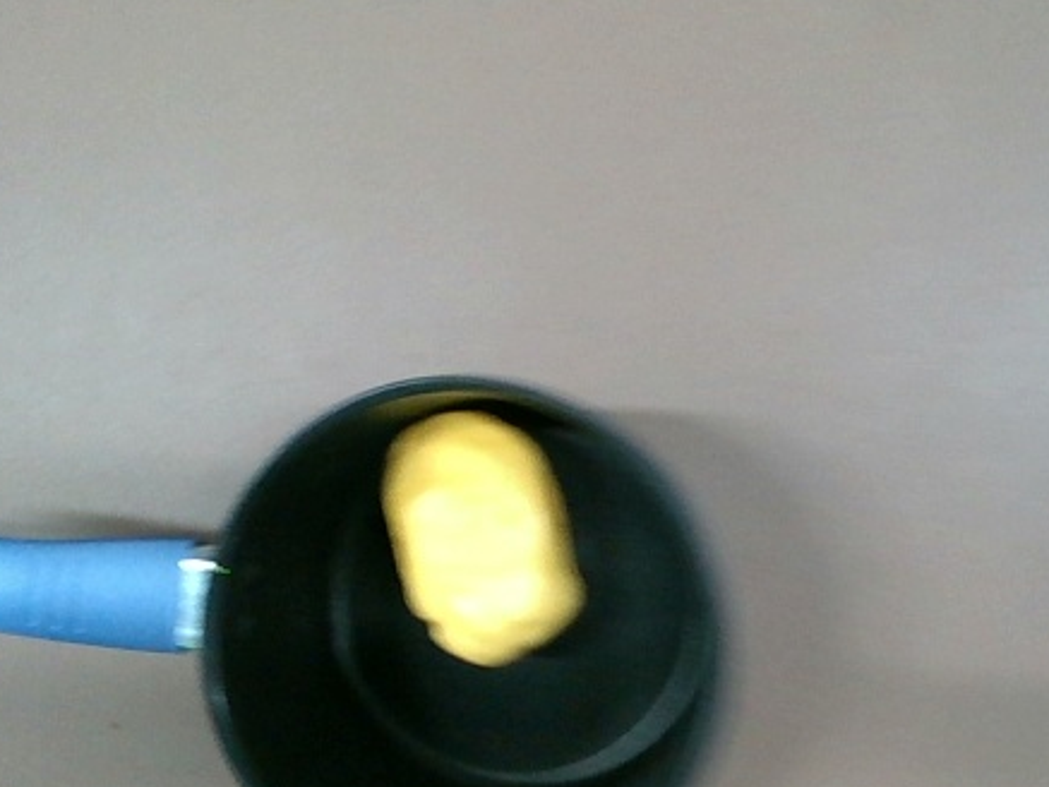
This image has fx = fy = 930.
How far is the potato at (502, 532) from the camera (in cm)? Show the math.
Actual size ≈ 6.4 cm
Opposite edges: (395, 557), (568, 517)
Size in the image = √((568 − 395)² + (557 − 517)²) = 178 px
Depth = focal length × actual size ÷ size in the image = 930 × 6.4 ÷ 178 = 33.4 cm
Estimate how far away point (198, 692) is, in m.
0.39
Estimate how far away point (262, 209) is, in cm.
37.2
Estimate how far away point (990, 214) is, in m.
0.35
